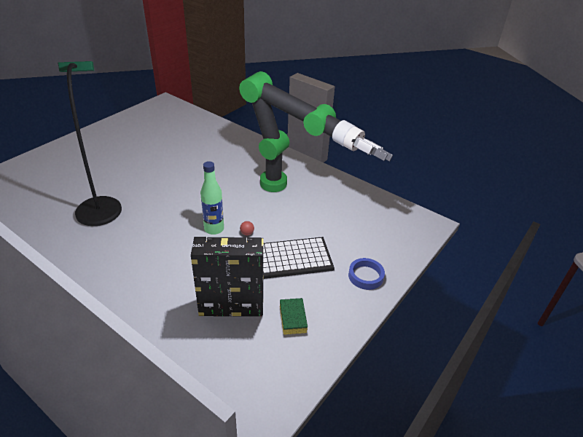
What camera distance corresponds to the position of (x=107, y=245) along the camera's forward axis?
1389 millimetres

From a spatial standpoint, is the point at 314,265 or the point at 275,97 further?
the point at 275,97

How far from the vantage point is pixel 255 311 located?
3.938ft

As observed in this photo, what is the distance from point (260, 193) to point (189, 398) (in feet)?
3.217

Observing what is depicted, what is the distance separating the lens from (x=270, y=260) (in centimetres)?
134.4

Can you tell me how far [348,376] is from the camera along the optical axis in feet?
6.927

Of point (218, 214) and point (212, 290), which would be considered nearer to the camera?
point (212, 290)

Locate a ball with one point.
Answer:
(247, 228)

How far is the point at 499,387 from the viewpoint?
210.2cm

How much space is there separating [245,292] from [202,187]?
357 mm

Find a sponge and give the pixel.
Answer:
(293,316)

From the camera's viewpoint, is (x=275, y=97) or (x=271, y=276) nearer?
(x=271, y=276)

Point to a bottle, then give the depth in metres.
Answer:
[211, 201], 1.359 metres

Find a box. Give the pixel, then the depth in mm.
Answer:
(228, 275), 1115 mm

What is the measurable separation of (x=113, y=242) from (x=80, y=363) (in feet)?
1.472

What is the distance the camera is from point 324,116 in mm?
1399

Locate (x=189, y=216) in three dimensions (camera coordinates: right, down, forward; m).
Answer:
(-0.316, -0.006, 1.499)

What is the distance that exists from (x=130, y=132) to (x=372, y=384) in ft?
4.758

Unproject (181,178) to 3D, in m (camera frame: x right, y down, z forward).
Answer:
(-0.374, -0.136, 1.648)

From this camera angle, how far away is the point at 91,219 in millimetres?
1443

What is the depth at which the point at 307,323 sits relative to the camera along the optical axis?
1173mm
